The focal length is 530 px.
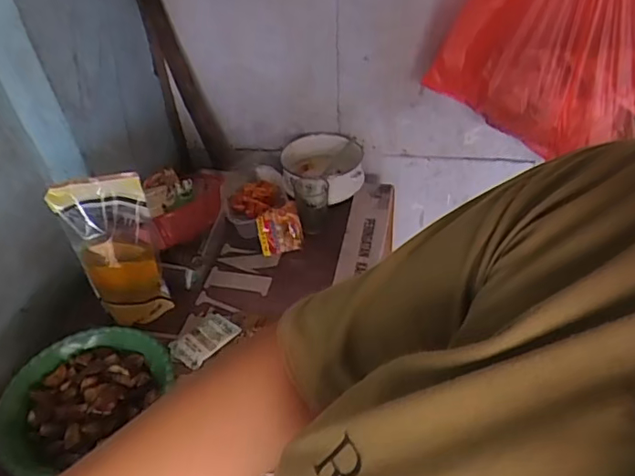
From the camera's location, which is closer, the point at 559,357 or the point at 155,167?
the point at 559,357

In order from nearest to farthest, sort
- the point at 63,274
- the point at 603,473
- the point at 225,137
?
1. the point at 603,473
2. the point at 63,274
3. the point at 225,137

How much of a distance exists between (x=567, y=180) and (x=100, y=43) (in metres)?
0.911

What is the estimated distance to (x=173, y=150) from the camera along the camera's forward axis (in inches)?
47.08

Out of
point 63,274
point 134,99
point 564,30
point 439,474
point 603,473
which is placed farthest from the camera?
point 134,99

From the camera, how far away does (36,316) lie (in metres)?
0.883

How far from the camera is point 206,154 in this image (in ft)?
4.003

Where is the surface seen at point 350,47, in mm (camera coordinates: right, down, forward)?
(61, -351, 983)

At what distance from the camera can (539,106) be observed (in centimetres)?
87.9

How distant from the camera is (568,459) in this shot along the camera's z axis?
0.547ft

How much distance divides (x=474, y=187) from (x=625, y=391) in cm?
101.8

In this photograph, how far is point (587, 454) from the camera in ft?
0.537

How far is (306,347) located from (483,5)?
673 millimetres

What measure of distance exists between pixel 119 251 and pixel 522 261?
73.9cm

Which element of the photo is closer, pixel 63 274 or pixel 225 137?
pixel 63 274

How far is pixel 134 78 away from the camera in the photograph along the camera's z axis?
3.442 ft

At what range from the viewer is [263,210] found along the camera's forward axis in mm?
1060

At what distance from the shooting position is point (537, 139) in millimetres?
908

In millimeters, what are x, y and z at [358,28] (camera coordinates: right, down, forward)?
(70, -364, 927)

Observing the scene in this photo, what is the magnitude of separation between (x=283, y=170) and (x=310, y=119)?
15.0cm

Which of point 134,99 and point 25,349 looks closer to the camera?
point 25,349

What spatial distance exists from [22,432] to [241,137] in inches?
28.57

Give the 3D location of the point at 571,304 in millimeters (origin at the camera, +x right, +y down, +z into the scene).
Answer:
(85, 22, 180)
